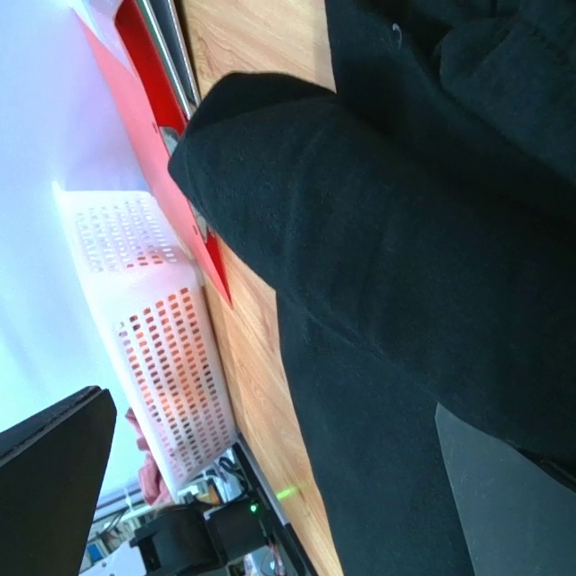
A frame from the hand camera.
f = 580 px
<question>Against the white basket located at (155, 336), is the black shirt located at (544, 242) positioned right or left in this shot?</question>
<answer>right</answer>
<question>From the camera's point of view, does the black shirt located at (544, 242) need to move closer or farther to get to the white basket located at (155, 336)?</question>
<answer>farther</answer>
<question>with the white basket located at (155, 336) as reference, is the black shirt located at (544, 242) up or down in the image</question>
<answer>up</answer>
